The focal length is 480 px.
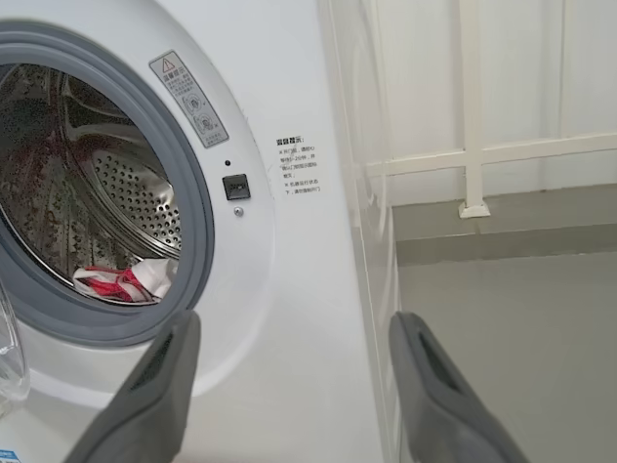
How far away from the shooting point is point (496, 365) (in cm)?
86.1

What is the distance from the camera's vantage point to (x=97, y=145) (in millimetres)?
758

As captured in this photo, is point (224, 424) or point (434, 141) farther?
point (434, 141)

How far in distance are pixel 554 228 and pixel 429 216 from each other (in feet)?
0.964

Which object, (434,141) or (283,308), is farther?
(434,141)

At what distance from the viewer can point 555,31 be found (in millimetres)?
1164

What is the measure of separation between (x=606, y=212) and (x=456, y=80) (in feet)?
1.598

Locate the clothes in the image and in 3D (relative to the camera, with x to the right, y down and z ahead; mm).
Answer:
(124, 281), at (-236, 66, 600)

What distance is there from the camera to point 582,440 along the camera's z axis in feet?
2.224

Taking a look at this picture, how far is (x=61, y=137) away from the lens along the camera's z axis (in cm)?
74.2

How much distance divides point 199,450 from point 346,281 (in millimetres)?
307

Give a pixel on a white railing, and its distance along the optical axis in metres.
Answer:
(612, 142), 1.207 metres

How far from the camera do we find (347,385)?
479 mm

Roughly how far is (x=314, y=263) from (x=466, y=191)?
0.949 meters

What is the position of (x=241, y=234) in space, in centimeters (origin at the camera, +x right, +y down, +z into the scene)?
(-6.4, 0.5, 45.3)

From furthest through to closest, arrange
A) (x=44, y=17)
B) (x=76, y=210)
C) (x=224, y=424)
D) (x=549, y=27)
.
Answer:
(x=549, y=27), (x=76, y=210), (x=224, y=424), (x=44, y=17)

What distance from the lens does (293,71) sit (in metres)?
0.368

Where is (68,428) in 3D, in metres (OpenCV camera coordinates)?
(-0.309, 0.255, 0.590)

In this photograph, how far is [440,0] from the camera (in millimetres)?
1169
